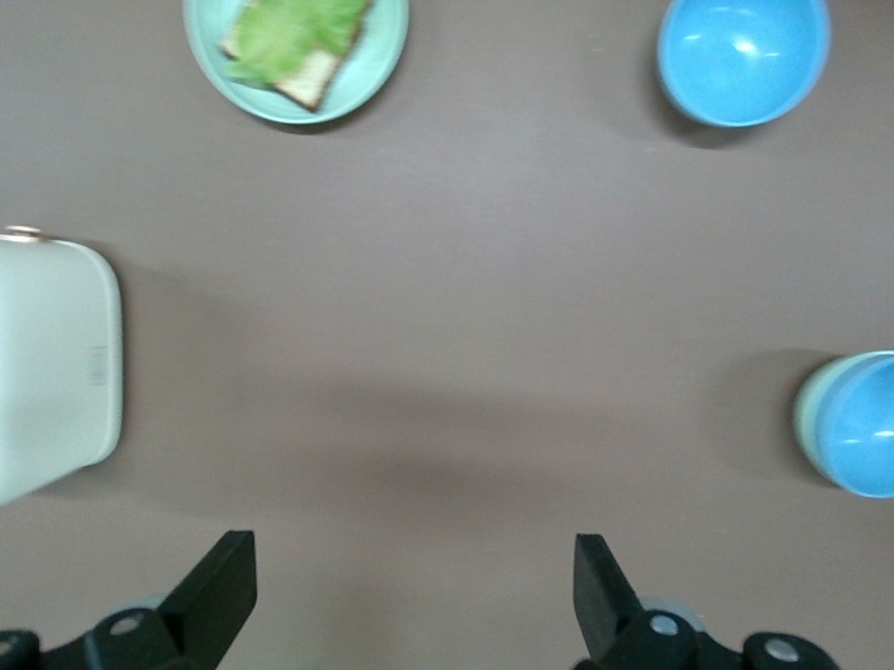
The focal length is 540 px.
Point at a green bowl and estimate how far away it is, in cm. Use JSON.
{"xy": [806, 419], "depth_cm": 50.8}
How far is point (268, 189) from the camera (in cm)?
53.2
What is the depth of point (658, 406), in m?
0.546
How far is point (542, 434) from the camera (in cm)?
55.5
